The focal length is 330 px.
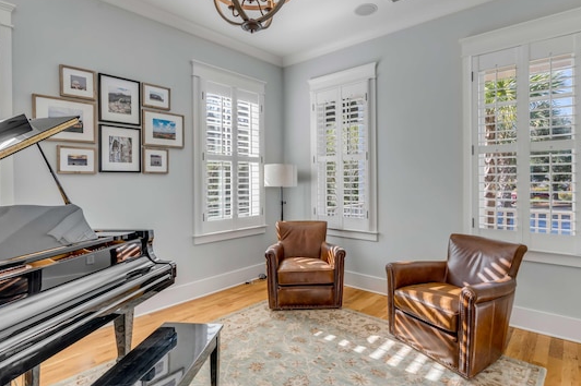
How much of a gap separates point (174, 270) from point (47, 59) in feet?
6.93

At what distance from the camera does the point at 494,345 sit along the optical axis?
2.31 meters

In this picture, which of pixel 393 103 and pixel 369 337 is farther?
pixel 393 103

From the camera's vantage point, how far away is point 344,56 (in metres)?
4.17

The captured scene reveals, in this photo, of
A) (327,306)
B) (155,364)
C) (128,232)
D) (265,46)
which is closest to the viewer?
(155,364)

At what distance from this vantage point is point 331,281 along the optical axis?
3.35 meters

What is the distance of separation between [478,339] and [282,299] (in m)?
1.78

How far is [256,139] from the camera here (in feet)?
14.8

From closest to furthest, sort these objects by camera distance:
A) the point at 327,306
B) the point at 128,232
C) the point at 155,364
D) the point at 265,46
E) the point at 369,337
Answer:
the point at 155,364, the point at 128,232, the point at 369,337, the point at 327,306, the point at 265,46

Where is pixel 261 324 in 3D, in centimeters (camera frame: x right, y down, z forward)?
(-26, 120, 309)

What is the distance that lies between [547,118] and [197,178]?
3.48m

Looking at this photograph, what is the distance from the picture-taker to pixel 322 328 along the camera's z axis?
2.98 metres

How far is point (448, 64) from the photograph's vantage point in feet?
10.9

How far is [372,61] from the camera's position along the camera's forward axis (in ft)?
12.8

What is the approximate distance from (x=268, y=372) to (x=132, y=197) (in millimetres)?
2103

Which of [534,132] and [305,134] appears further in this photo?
[305,134]

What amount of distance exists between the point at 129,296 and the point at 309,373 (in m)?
1.30

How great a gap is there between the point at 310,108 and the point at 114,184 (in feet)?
8.50

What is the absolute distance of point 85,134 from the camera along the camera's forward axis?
298 centimetres

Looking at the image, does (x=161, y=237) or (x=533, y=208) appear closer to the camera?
(x=533, y=208)

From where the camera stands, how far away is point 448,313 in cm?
228

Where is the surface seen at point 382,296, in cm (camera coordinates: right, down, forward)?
(107, 119, 383)

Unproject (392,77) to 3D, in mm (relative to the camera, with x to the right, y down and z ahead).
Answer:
(1179, -1329, 3730)
